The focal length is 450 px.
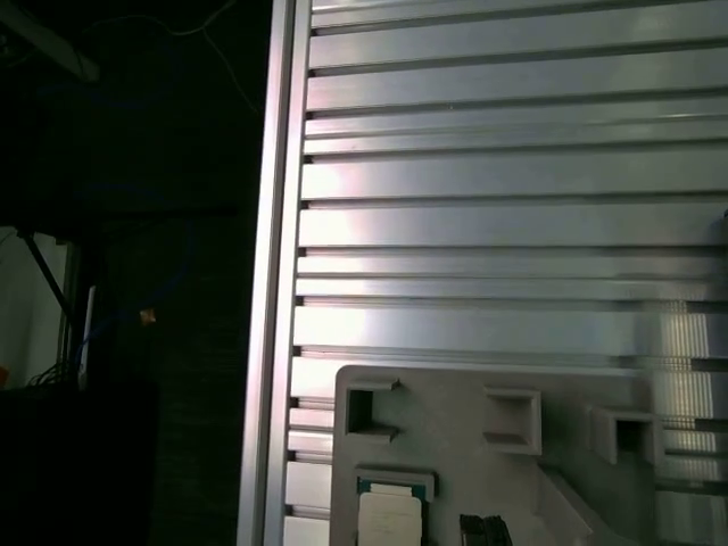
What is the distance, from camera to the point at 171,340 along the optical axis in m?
1.329

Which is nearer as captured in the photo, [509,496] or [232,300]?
[509,496]

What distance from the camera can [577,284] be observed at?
33.6cm

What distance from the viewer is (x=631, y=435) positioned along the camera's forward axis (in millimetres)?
316

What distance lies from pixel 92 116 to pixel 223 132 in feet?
1.403

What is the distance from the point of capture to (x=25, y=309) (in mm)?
1263

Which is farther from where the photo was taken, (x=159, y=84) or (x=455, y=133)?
(x=159, y=84)

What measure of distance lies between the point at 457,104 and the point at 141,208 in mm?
1283

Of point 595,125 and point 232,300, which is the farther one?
point 232,300

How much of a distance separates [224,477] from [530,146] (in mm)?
1284

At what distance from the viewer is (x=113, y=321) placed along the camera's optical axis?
134.1 centimetres

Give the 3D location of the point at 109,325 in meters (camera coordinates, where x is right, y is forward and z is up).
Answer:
(-0.764, 1.340, -0.138)

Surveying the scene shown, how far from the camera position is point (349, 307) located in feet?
1.122

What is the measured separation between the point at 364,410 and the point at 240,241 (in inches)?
42.67

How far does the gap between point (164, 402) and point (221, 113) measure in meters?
0.886

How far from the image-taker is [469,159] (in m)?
0.343

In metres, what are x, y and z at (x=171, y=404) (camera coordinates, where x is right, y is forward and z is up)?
(-0.569, 1.319, -0.367)

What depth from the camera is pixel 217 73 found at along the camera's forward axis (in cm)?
138.2

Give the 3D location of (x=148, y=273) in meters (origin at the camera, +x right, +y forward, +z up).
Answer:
(-0.648, 1.344, 0.019)

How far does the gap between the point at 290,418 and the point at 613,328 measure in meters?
0.251

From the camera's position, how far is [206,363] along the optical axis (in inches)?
51.86
